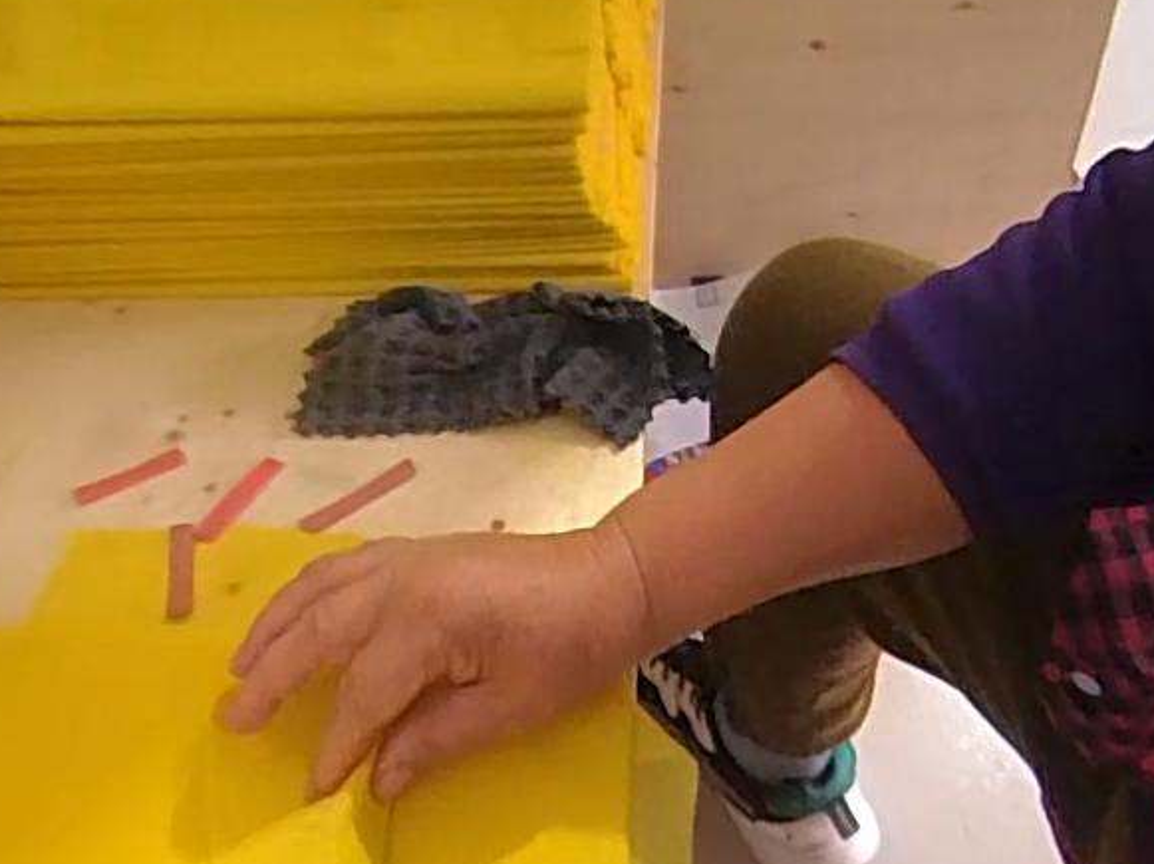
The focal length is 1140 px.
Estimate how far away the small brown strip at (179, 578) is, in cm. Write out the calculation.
Opposite edges: (182, 524), (179, 621)
Physical size ≈ 4.0 cm
Size in pixels = √((182 - 179)² + (621 - 524)²) = 97 px
Depth = focal length × physical size / size in pixels = 1140 × 4.0 / 97 = 47.0 cm
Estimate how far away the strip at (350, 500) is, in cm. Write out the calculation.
Opposite edges: (303, 531), (415, 464)
Physical size ≈ 5.7 cm
Size in pixels = √((415 - 303)² + (531 - 464)²) = 131 px
Depth = focal length × physical size / size in pixels = 1140 × 5.7 / 131 = 49.6 cm
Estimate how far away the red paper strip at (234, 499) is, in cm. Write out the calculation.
Opposite edges: (197, 540), (278, 459)
Physical size ≈ 4.9 cm
Size in pixels = √((278 - 197)² + (540 - 459)²) = 115 px
Depth = focal length × physical size / size in pixels = 1140 × 4.9 / 115 = 48.6 cm
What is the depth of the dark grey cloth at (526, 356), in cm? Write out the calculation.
Opposite edges: (307, 356), (712, 372)
Physical size ≈ 19.1 cm
Size in pixels = √((712 - 307)² + (372 - 356)²) = 405 px
Depth = focal length × physical size / size in pixels = 1140 × 19.1 / 405 = 53.8 cm
